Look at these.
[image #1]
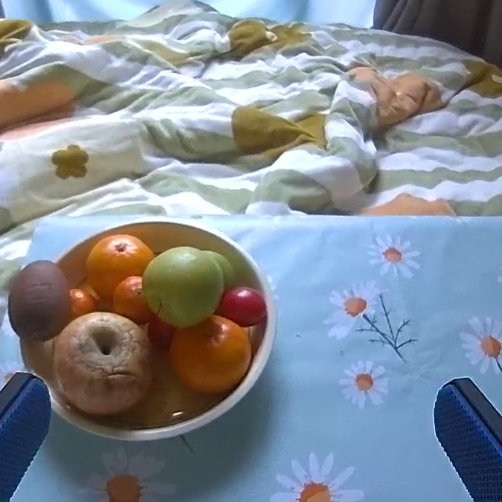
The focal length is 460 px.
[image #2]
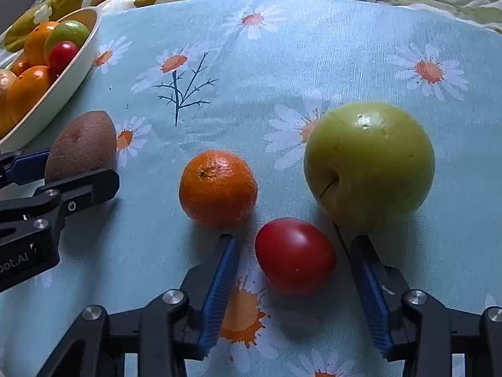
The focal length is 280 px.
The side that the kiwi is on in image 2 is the left.
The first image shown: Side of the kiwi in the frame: left.
